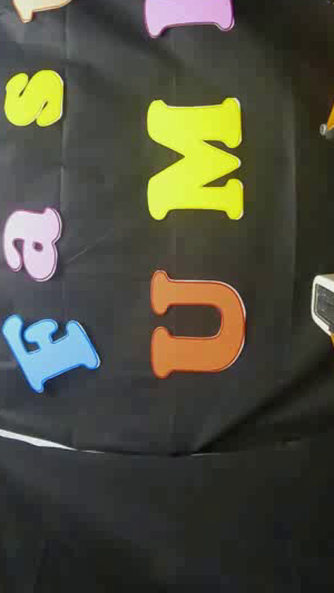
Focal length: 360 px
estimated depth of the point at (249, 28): 31.0in.
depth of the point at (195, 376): 39.4in.
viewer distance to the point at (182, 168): 35.9in.
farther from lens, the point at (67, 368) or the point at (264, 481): The point at (67, 368).
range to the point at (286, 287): 36.5in.
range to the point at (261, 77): 32.5in.
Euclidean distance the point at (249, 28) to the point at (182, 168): 19.4in.
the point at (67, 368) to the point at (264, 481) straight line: 28.5in.
